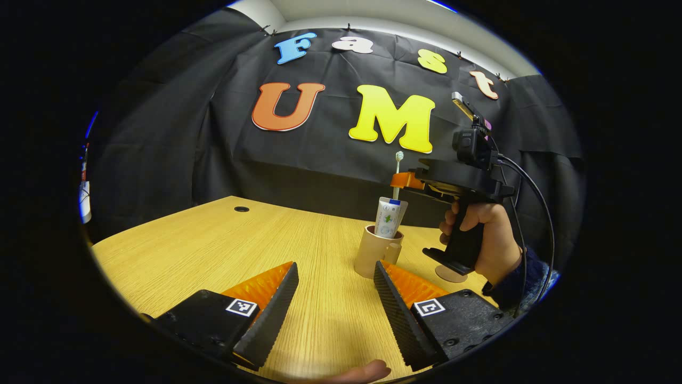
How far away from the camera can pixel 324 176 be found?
60.0 cm

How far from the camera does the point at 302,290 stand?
203mm

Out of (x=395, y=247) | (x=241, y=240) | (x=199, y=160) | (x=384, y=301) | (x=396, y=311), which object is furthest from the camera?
(x=199, y=160)

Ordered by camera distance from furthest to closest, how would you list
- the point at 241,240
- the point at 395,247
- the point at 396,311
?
the point at 241,240 > the point at 395,247 > the point at 396,311

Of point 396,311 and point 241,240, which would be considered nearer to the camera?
point 396,311

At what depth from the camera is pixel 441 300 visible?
6.4cm

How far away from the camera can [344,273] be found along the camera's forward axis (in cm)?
26.7

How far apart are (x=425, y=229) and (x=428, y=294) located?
0.64 m

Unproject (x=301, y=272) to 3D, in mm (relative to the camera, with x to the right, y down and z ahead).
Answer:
(-62, 142, 247)

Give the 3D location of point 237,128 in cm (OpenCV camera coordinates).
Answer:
(-40.6, -30.4, 54.3)

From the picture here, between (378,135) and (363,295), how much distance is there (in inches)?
22.43

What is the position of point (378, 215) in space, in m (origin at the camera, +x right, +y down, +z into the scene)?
(0.061, 0.035, 0.257)

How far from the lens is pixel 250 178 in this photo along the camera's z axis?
1.946 ft

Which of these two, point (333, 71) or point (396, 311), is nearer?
point (396, 311)

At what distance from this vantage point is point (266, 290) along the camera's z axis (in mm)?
90

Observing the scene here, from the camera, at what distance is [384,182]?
23.73 inches

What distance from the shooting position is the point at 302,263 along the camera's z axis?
27.8 cm

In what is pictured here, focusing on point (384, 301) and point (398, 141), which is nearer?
point (384, 301)

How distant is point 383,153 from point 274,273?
1.886 feet

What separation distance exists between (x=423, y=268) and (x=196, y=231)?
0.50 m

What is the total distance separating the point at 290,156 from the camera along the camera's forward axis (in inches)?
23.00

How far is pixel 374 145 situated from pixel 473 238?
517mm

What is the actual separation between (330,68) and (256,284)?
0.86 meters
